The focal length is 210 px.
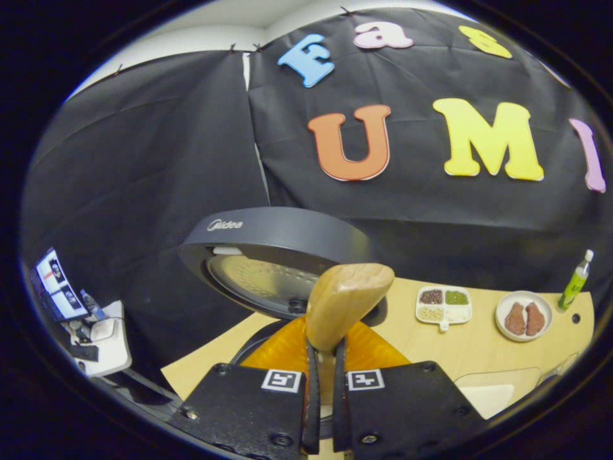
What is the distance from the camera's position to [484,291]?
0.433 m

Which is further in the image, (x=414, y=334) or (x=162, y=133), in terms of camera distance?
(x=162, y=133)

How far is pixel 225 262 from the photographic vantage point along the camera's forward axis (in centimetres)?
19.8

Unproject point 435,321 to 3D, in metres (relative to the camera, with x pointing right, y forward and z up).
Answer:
(0.328, 0.400, -0.266)

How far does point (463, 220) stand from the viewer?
20.84 inches

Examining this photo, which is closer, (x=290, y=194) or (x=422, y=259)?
(x=422, y=259)

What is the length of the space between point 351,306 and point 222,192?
0.826 meters

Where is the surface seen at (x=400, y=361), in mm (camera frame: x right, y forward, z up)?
(44, 71, -72)

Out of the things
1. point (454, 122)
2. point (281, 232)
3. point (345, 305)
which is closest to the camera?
point (345, 305)

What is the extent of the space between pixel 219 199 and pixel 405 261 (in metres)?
0.793

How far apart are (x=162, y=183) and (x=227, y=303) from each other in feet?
2.785

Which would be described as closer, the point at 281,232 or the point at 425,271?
the point at 281,232

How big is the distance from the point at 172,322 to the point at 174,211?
67.1 centimetres

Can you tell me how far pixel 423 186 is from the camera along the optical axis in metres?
0.585

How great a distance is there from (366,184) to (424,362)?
705mm

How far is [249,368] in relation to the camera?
0.212 feet

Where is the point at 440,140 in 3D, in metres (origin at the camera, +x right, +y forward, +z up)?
(0.429, 0.500, 0.334)

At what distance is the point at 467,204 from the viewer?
1.674ft

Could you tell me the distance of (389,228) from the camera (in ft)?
2.283

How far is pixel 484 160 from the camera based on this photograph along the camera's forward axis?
1.407ft

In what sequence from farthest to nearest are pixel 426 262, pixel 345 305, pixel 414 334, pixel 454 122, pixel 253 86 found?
pixel 253 86, pixel 426 262, pixel 454 122, pixel 414 334, pixel 345 305

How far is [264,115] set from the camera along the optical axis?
806 millimetres

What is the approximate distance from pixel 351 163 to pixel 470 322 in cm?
69.7
